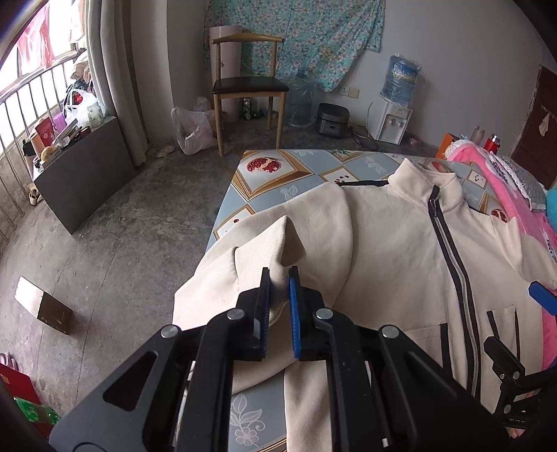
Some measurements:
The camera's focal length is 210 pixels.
What's the as-the-crow-flies distance from the wooden chair at (247, 86) to the surface at (262, 244)? Roughly is fine.
Answer: About 110 cm apart.
In the actual world, the rice cooker at (332, 120) is how far from the surface at (312, 93)? Roughly is fine.
Answer: It comes to 28 cm.
Would you say the rice cooker at (332, 120) sits under 95 cm away from the camera? Yes or no?
Answer: no
The surface at (262, 244) and the wooden chair at (247, 86): which of them is farther from the lens?
Answer: The wooden chair at (247, 86) is the more distant one.
Does the gap between the lens and the surface at (312, 93) exceed 300 cm? Yes or no?
Answer: no
Compute the depth of the surface at (278, 48) in camera coordinates. Roughly is fine.
Answer: Maybe 126 cm.
Do you think the surface at (316, 74) or the surface at (127, 116) is closer to the camera?
Answer: That's the surface at (127, 116).
